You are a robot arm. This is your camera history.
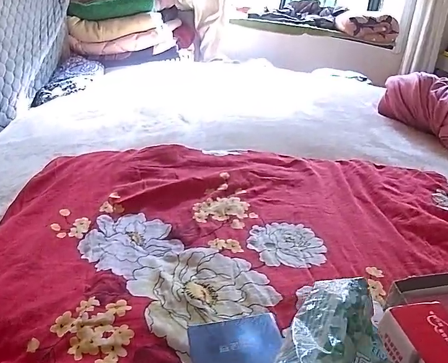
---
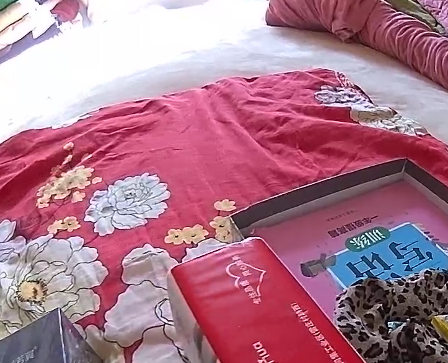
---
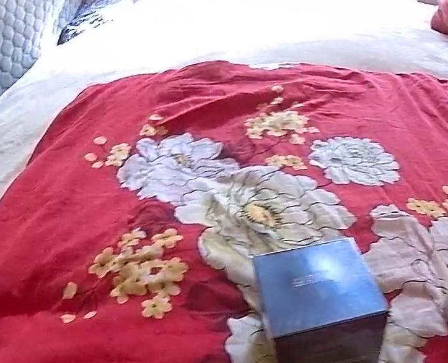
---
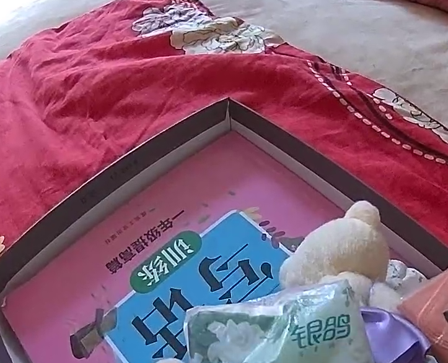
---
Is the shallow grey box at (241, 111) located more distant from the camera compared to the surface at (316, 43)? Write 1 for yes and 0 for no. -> 0
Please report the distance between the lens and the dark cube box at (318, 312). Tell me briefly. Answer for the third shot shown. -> It's roughly 208 millimeters from the lens.
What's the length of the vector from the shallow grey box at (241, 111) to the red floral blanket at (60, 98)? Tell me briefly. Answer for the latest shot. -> 204 millimeters
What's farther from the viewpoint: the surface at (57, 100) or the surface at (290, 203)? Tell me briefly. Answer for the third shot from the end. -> That would be the surface at (57, 100).
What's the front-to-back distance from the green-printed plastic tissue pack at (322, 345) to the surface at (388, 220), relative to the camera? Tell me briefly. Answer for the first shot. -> Just about 463 millimeters.
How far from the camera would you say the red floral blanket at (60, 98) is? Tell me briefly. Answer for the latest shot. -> Around 361 millimeters.
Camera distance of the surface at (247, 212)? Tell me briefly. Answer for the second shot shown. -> Somewhere near 349 millimeters.
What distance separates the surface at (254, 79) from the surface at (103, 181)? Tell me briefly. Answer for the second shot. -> Around 357 millimeters.
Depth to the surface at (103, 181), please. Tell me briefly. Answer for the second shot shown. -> 495 millimeters, roughly.
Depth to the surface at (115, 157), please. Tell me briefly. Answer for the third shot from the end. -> 542 millimeters.
